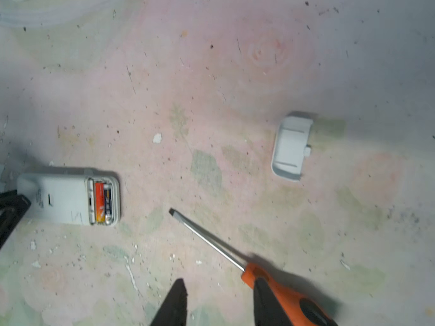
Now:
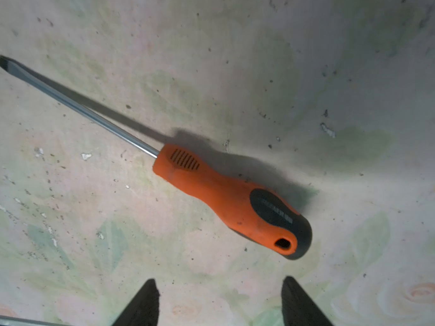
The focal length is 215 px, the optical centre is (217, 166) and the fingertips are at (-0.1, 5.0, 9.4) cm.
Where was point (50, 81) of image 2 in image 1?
[191, 222]
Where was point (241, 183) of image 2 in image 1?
[293, 292]
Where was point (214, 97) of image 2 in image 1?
[278, 239]
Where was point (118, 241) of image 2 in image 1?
[203, 322]
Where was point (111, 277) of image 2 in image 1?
out of view
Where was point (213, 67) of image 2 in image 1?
[278, 225]
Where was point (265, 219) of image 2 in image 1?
[309, 319]
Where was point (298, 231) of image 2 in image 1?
out of view
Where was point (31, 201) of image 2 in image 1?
[156, 285]
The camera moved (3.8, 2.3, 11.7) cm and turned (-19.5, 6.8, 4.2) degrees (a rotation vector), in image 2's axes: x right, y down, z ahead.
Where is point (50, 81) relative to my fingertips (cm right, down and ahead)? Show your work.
Match in image 1: (191, 222)
Lens distortion: small
With the camera's turn undone = (191, 222) rotated by (19.5, -6.8, -4.2) degrees = (167, 151)
Parallax in x = 167 - 50 = 117 px
Pixels from centre = 167 - 217 = -50 px
Depth = (focal length · move right - pixels from centre · move ahead) / parallax = (215 · 3.8 - (-50) · 11.7) / 117 = (817 - (-585)) / 117 = 1402 / 117 = 12.0 cm
Right of the camera ≈ -9.3 cm
Down from the camera ≈ -4.5 cm
Offset = (right, down, depth) - fingertips = (-9.3, -4.5, 12.0) - (-0.1, 5.0, 9.4) = (-9.2, -9.5, 2.6) cm
Between the fingers? no
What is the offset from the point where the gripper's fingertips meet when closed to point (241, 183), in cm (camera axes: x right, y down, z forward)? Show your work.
Match in image 1: (293, 292)
Lens distortion: small
With the camera's turn undone = (293, 292) rotated by (19.5, -6.8, -4.2) degrees = (263, 201)
Parallax in x = 263 - 241 = 22 px
Pixels from centre = 263 - 217 = 46 px
Depth = (focal length · move right - pixels from centre · move ahead) / parallax = (215 · 3.8 - 46 · 11.7) / 22 = (817 - 538.2) / 22 = 278.8 / 22 = 12.7 cm
Right of the camera = (x - centre x) · depth / focal length = (241 - 217) · 12.7 / 215 = 1.4 cm
Down from the camera = (y - centre y) · depth / focal length = (183 - 166) · 12.7 / 215 = 1.0 cm
Offset = (right, down, depth) - fingertips = (1.4, 1.0, 12.7) - (-0.1, 5.0, 9.4) = (1.5, -4.0, 3.3) cm
Between the fingers? no
